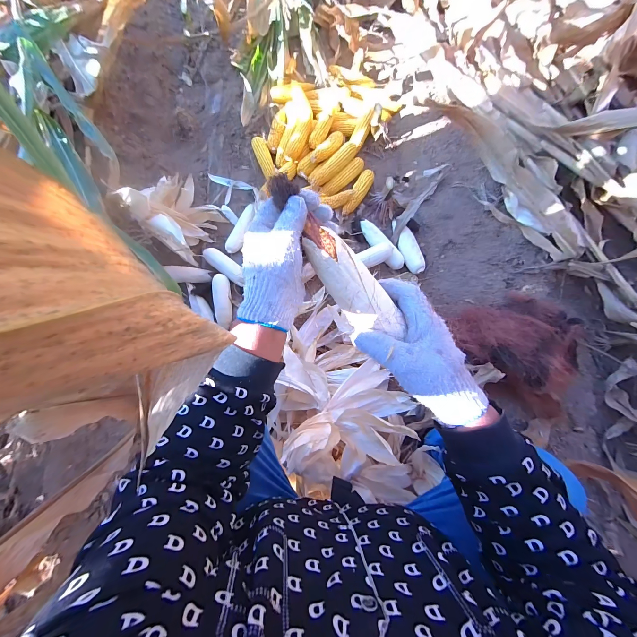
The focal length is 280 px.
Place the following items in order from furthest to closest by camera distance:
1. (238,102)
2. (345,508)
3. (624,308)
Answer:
(238,102), (624,308), (345,508)

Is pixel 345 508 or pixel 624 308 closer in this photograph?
pixel 345 508

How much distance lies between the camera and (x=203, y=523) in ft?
0.793

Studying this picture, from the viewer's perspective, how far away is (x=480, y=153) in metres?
0.916

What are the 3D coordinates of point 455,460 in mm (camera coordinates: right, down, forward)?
(152, 157, 307)

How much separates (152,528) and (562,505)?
1.211 feet

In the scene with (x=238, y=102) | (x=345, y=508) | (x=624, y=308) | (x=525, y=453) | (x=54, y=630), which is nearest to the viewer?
(x=54, y=630)

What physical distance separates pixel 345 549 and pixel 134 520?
0.189 m

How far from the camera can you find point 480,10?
96.7cm

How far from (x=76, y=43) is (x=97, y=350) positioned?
1.288 metres

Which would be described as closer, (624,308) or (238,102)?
(624,308)

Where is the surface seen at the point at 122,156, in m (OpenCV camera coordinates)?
(-0.651, -0.538, 0.921)

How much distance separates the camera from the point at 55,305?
0.279ft

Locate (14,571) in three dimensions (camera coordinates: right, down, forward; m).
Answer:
(-0.362, 0.301, 0.331)

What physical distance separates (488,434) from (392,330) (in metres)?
0.146

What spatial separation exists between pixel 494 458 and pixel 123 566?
0.328m

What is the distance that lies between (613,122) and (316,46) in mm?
1013

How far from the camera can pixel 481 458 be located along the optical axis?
11.42 inches

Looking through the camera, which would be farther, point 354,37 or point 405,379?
point 354,37

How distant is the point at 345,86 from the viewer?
3.489ft

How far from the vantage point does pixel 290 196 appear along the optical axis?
303mm

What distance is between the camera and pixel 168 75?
112.5 centimetres

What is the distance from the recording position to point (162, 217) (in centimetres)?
77.7
